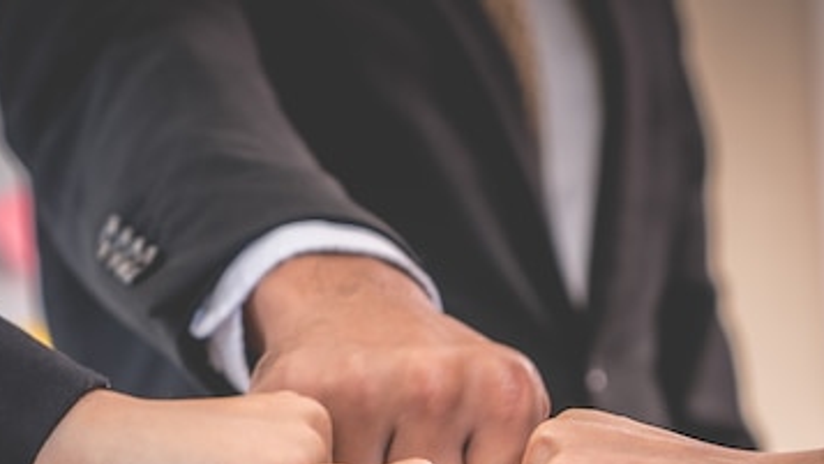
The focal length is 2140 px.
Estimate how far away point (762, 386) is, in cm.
175.5
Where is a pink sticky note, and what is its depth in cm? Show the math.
Location: (10, 229)
Opposite edges: (3, 195), (21, 275)
Size in pixels = √((21 - 3)² + (275 - 195)²) = 82 px
Physical size ≈ 6.2 cm
Depth = focal length · physical size / size in pixels = 2140 · 6.2 / 82 = 161.8 cm
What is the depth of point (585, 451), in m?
0.824
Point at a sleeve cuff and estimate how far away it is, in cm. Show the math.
Location: (261, 264)
Opposite edges: (190, 331), (381, 234)
Size in pixels = √((381 - 190)² + (331 - 234)²) = 214 px
Physical size ≈ 8.5 cm
Depth = focal length · physical size / size in pixels = 2140 · 8.5 / 214 = 85.0 cm
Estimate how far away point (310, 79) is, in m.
0.920
